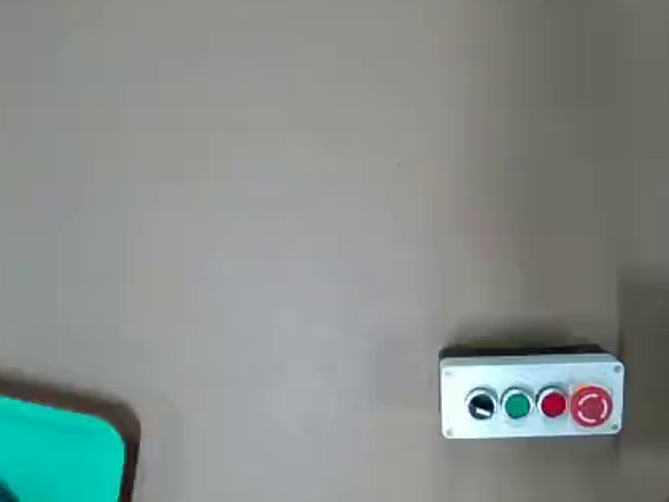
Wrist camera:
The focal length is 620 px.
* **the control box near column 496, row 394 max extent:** 7 inches
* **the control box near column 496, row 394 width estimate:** 3 inches
